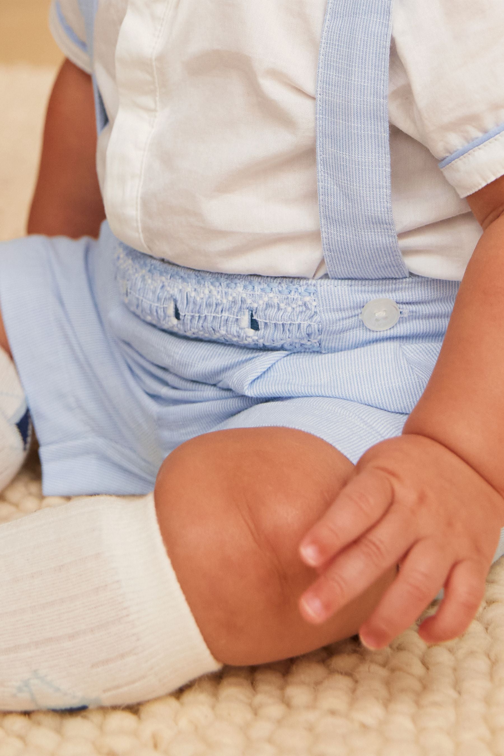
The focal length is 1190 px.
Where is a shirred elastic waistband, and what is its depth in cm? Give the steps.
Location: (279, 306)
Edges: (121, 294), (448, 318)
Size in pixels = sqrt((448 - 121)^2 + (318 - 294)^2) = 328 px
Physical size ≈ 14.4 cm
Distance from the camera = focal length * physical size / size in pixels = 1190 * 14.4 / 328 = 52.2 cm
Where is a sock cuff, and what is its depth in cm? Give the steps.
Location: (155, 594)
Edges: (120, 499), (186, 682)
Size in pixels = sqrt((186 - 120)^2 + (682 - 499)^2) = 195 px
Physical size ≈ 7.0 cm
Distance from the camera = focal length * physical size / size in pixels = 1190 * 7.0 / 195 = 42.7 cm
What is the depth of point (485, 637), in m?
0.467
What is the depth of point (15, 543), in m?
0.446
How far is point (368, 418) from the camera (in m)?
0.494
